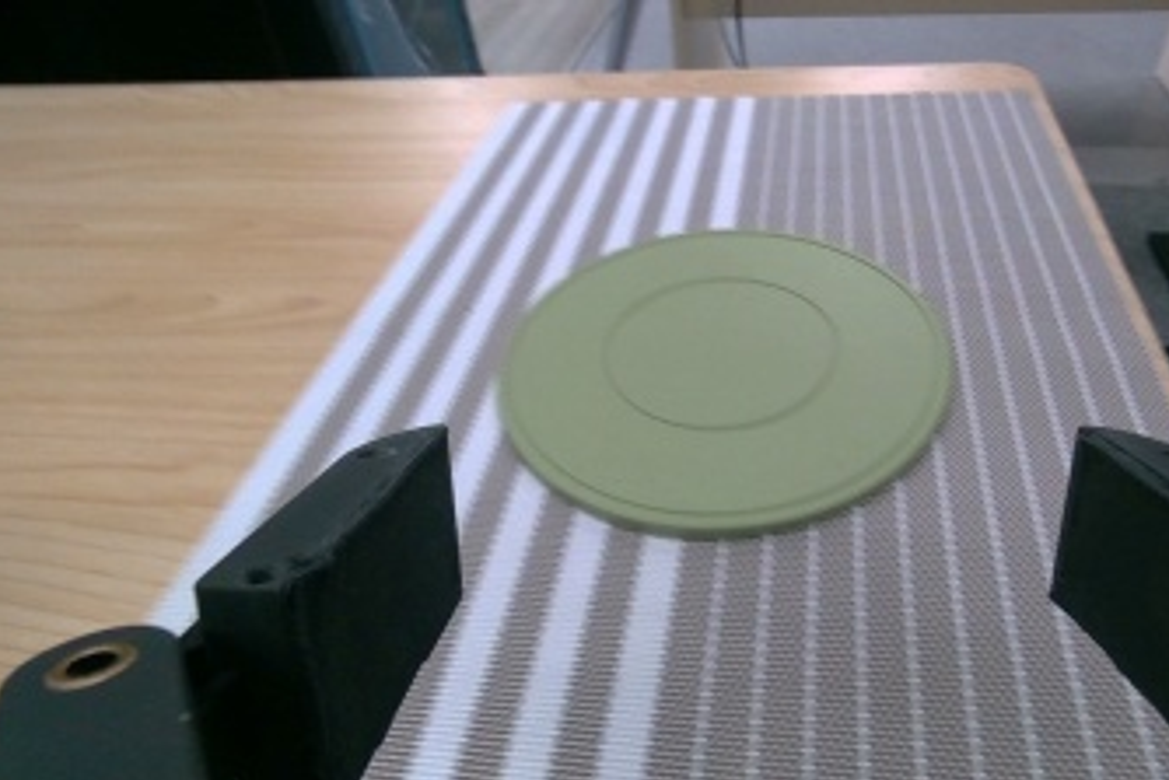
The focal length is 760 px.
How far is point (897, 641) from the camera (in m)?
0.197
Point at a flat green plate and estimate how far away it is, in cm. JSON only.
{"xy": [726, 383], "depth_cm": 26.3}
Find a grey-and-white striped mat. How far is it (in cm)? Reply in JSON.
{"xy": [778, 669], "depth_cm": 19.3}
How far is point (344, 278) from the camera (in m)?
0.338
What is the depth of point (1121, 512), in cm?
8.6
